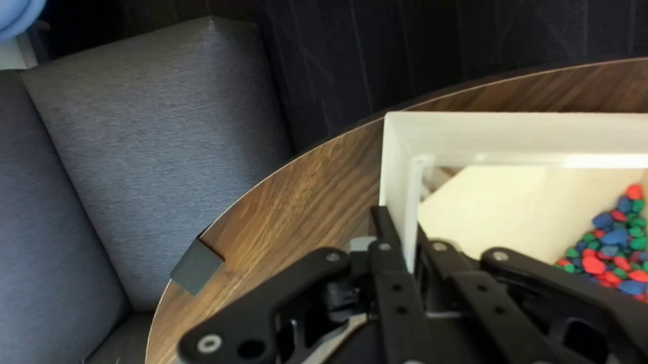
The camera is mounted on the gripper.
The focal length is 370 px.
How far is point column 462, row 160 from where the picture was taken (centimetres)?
About 12.5 centimetres.

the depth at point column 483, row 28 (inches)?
43.3 inches or so.

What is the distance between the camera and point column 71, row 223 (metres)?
Looks like 1.153 metres.

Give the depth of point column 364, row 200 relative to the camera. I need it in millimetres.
Roughly 242 millimetres from the viewpoint.

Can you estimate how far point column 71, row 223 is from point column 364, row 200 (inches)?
About 48.4 inches, straight-line.

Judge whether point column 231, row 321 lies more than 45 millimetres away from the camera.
Yes.

